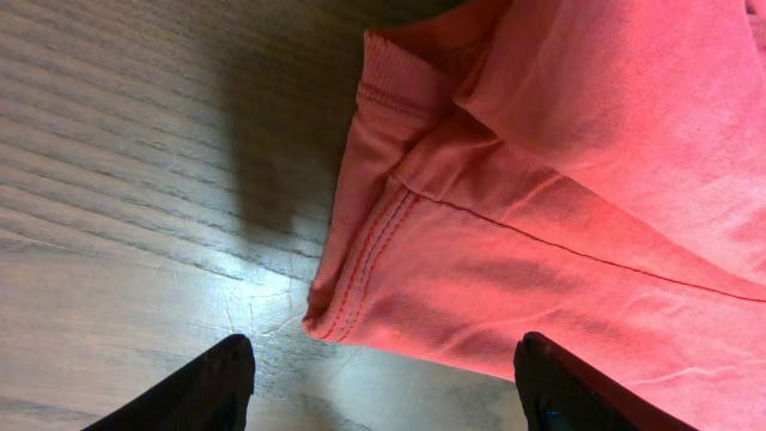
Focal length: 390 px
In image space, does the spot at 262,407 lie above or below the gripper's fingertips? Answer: below
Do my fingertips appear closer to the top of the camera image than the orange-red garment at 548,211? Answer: no
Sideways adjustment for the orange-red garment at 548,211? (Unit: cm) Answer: right 5.8 cm
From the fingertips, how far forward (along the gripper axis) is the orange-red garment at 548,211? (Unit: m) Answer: about 0.052 m
